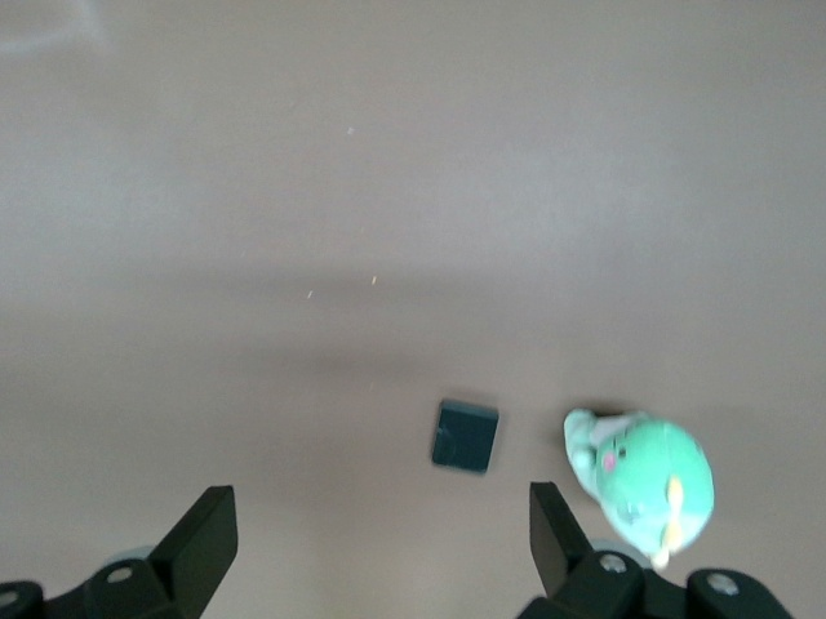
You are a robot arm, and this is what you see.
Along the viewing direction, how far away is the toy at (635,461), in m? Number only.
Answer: 0.448
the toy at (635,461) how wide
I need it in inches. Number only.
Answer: 4.2
